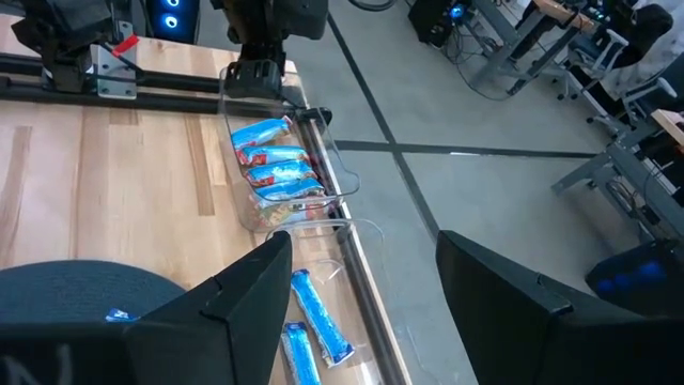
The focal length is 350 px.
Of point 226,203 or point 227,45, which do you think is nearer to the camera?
point 226,203

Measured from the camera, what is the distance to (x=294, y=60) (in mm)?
2264

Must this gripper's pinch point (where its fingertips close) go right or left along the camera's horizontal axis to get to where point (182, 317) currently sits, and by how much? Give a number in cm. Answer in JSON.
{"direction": "left", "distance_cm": 3.7}

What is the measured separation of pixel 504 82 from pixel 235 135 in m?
3.685

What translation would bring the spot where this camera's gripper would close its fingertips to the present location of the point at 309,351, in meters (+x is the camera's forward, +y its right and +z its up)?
(0.323, -0.049, -0.183)

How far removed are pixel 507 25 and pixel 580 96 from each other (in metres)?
1.976

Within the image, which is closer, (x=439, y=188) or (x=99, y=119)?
(x=99, y=119)

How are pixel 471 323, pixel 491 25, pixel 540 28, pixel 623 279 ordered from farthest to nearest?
pixel 491 25
pixel 540 28
pixel 623 279
pixel 471 323

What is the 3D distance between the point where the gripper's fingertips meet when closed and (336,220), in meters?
0.469

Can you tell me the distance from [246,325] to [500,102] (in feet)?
12.043

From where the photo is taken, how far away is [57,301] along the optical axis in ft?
1.213

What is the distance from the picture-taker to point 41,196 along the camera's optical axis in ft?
1.391

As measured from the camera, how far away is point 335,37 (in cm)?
266.9

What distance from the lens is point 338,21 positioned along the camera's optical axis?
9.342 feet

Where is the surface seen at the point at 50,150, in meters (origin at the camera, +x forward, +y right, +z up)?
(0.460, -0.387, 0.052)

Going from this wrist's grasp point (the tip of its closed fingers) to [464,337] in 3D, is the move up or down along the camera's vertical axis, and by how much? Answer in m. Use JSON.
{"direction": "down", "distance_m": 0.020}

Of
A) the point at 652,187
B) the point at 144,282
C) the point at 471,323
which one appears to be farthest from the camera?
the point at 652,187

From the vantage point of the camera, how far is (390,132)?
2274mm

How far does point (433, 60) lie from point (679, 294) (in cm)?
241.6

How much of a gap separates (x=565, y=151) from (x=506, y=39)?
1.227m

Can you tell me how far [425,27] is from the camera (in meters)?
3.319

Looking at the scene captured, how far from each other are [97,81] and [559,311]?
63.0 cm

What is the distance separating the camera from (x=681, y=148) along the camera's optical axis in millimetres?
2183

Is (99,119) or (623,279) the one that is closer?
(99,119)

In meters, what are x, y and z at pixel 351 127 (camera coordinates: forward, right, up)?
(2.117, 0.065, 0.374)

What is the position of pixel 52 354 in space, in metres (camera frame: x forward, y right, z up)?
(0.033, -0.027, -0.016)

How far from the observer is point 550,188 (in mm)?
2751
